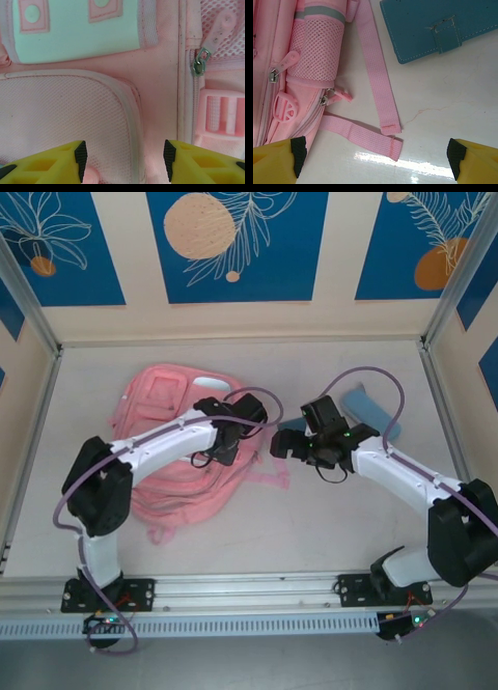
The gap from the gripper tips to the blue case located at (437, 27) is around 12.7cm.
